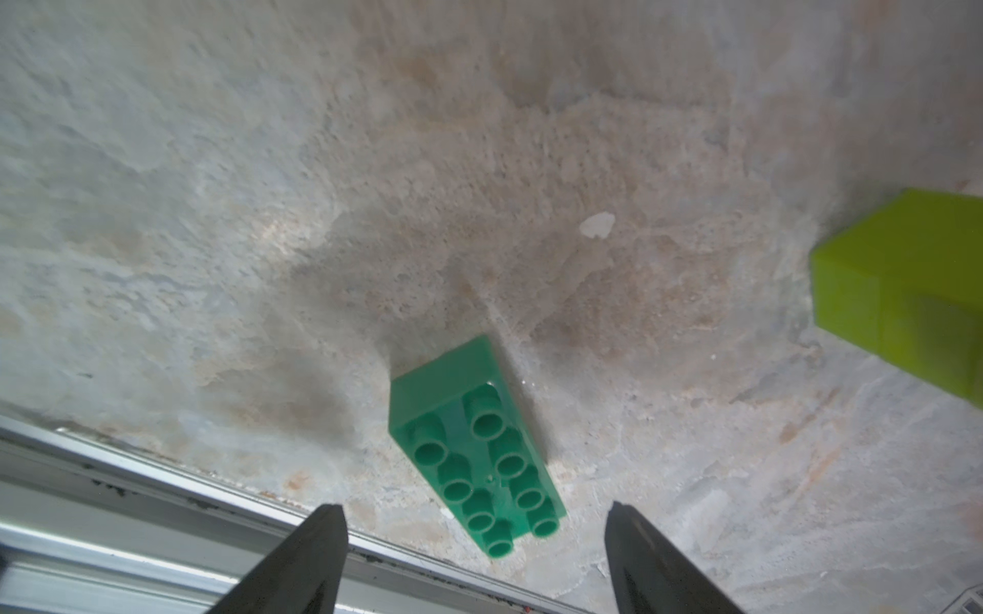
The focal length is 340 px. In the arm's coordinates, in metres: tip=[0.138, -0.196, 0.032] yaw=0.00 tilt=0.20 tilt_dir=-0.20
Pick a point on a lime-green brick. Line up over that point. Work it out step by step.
Lime-green brick: at (885, 288)
Spot straight below the gripper: (478, 518)
Gap right in the image ≈ 0.105 m
Gap up in the image ≈ 0.056 m
Image right, in the arm's axes = (cos(yaw), sin(yaw)) = (cos(0.00), sin(0.00)) = (1.000, 0.000)
Image up, in the arm's axes = (-sin(yaw), cos(yaw)) = (0.000, 1.000)
Move = gap right × image right + gap up × image up = 0.105 × (1.000, 0.000) + 0.056 × (0.000, 1.000) = (0.105, 0.056) m
Goal = tip + move = (0.138, -0.196) + (0.105, 0.056) = (0.243, -0.140) m
Distance to move = √(0.105² + 0.056²) = 0.119 m
Lined up before the move (within 0.02 m)? 0.119 ≥ 0.02, so no
